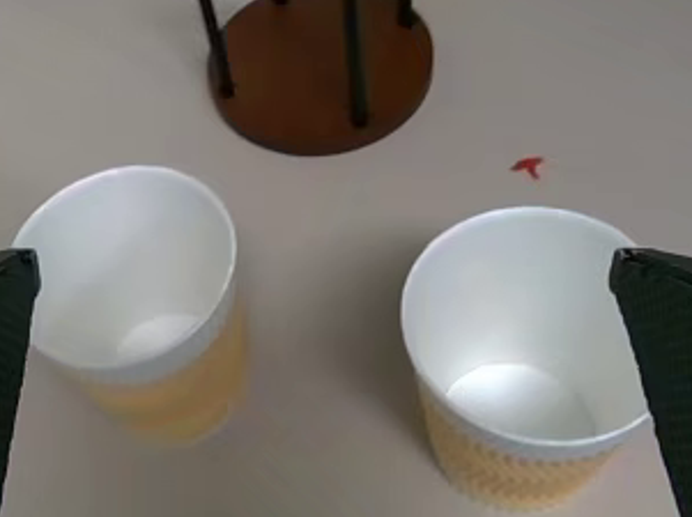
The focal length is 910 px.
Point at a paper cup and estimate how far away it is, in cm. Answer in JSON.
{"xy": [511, 318], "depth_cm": 29.5}
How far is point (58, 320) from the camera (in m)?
0.297
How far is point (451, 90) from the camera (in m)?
0.398
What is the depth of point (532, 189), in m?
0.362
